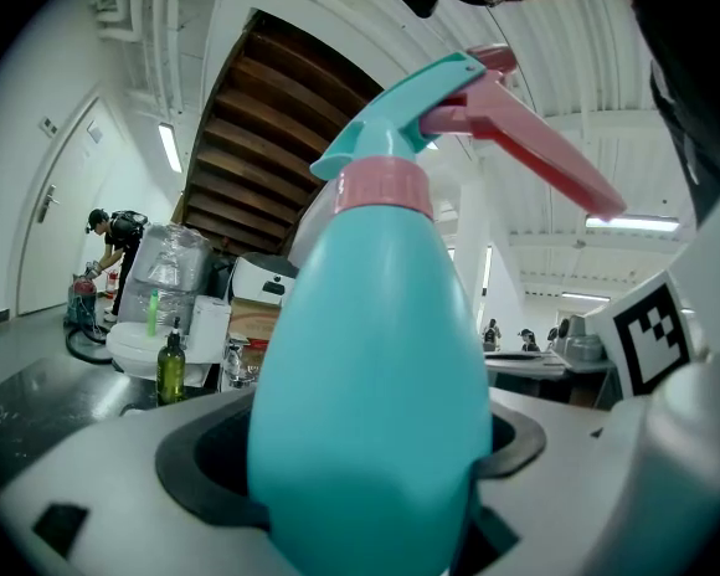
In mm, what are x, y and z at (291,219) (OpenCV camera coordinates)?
(-776, -783, 1988)

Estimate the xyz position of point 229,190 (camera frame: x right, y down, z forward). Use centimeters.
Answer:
(-131.7, -99.5, 155.6)

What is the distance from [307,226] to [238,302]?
1.46m

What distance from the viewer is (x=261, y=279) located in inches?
48.49

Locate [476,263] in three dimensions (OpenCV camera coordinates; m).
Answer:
(0.946, -0.205, 1.376)

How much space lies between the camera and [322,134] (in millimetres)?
1386

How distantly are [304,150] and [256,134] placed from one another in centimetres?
46.1

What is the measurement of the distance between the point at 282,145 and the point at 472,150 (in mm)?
1670

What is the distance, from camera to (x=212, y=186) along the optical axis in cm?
145.4

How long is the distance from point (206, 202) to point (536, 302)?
23.964ft

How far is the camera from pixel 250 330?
0.98 metres

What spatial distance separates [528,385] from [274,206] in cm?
226.1

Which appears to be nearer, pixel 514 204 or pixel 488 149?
pixel 488 149

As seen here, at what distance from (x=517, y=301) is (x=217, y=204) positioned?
275.79 inches

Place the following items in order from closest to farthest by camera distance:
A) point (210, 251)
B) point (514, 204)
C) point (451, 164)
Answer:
point (210, 251)
point (451, 164)
point (514, 204)

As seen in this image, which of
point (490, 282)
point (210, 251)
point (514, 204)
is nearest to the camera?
point (210, 251)

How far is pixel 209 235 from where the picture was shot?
6.174 feet

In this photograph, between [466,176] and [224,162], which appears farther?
[466,176]

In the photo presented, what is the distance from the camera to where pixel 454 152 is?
1.31 meters

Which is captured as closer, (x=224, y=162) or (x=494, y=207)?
(x=224, y=162)

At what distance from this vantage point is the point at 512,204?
1902 millimetres

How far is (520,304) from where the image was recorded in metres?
4.50

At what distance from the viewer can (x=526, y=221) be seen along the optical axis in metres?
2.05
